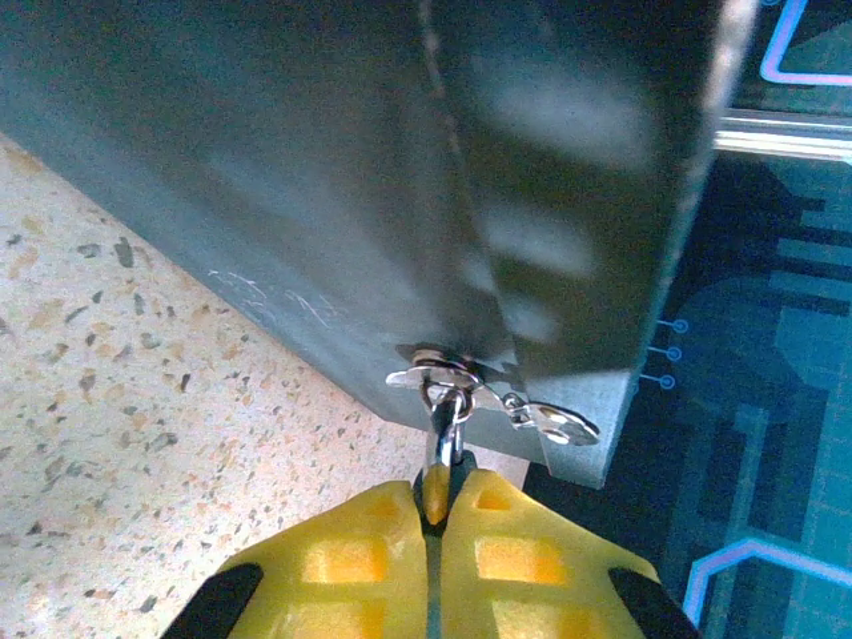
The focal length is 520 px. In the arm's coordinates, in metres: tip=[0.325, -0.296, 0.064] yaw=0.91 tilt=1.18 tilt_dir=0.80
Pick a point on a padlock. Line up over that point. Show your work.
Padlock: at (443, 429)
Where the gripper would land: (208, 426)
Offset right in the picture ≈ 0.006 m
Offset up in the picture ≈ 0.014 m
Picture right, in the arm's axes = (cos(yaw), sin(yaw)) = (cos(0.91), sin(0.91)) = (0.614, 0.790)
Picture up, in the arm's axes = (-sin(yaw), cos(yaw)) = (-0.790, 0.614)
Move = offset right × picture right + offset up × picture up = 0.006 × (0.614, 0.790) + 0.014 × (-0.790, 0.614) = (-0.007, 0.013) m
Target = tip + move = (0.325, -0.296) + (-0.007, 0.013) = (0.318, -0.283) m
Distance to move = √((-0.007)² + 0.013²) = 0.015 m
Already lined up (within 0.02 m)? 0.015 < 0.02, so yes
